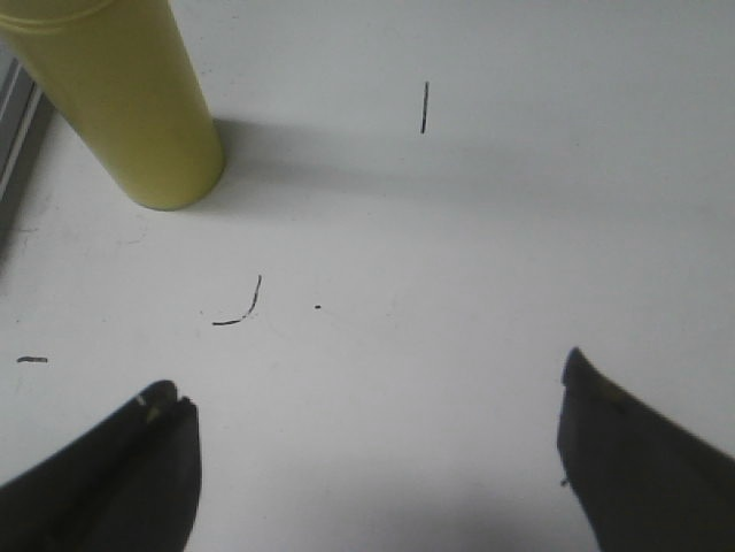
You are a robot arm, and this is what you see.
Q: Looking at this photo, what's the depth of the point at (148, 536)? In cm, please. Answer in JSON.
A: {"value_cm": 10}
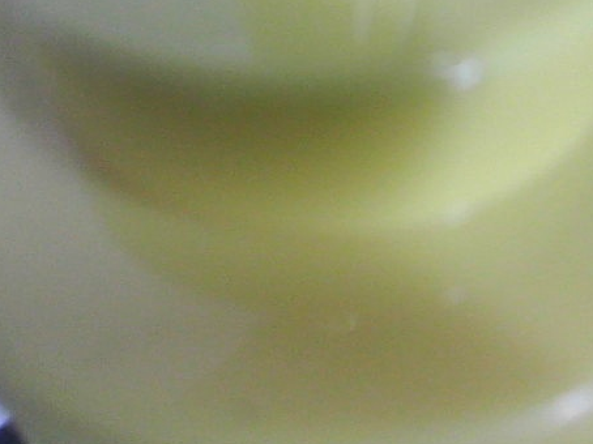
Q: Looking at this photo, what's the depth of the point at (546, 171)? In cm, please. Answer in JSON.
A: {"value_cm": 19}
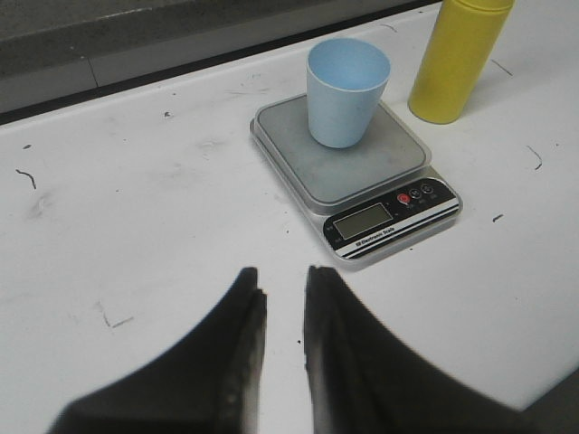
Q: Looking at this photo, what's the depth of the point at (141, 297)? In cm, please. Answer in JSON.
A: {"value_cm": 37}
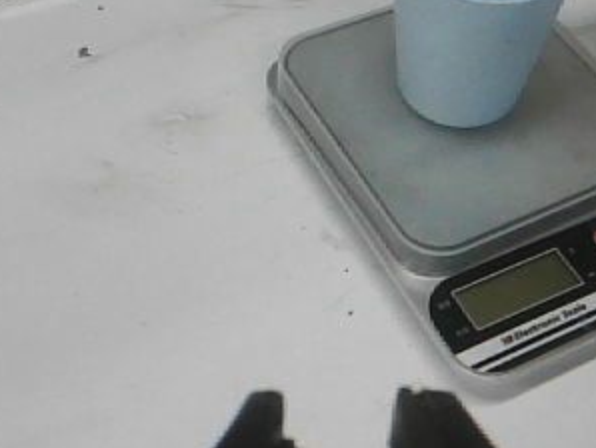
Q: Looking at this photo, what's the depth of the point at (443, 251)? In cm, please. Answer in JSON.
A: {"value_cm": 40}
